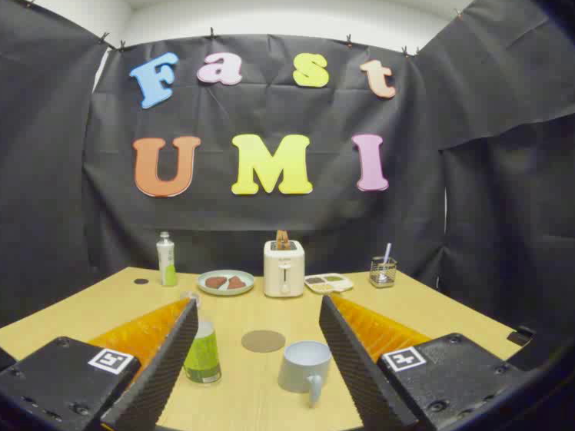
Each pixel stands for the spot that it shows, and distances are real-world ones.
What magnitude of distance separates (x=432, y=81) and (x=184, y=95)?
1.33 metres

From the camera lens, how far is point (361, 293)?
0.73 meters

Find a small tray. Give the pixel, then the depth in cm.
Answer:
(329, 283), 80.7 cm

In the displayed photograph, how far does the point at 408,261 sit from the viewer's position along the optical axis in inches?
43.37

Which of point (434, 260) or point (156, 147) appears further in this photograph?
point (434, 260)

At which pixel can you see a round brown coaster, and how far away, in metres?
(263,341), 0.458 metres

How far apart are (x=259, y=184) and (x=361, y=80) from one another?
839mm

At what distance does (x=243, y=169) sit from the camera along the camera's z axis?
3.363ft

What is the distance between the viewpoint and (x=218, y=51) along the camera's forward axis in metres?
0.98

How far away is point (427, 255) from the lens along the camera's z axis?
1.10 meters

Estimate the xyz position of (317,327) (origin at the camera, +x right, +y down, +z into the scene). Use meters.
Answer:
(0.076, 0.303, 0.524)

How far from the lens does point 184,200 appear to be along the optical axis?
0.98 meters

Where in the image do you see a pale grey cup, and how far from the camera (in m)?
[306, 368], 0.281 m

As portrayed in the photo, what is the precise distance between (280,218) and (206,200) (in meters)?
0.33

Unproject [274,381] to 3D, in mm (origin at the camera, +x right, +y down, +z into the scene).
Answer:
(-11, 323, 323)

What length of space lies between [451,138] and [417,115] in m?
0.24

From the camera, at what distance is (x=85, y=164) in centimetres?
84.2

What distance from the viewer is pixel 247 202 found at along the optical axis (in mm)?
1025

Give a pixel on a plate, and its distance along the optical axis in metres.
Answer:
[226,283], 0.800 metres

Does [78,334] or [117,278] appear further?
[117,278]

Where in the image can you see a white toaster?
(284, 268)

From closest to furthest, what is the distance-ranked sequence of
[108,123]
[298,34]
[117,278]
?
1. [117,278]
2. [108,123]
3. [298,34]

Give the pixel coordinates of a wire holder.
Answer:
(382, 272)
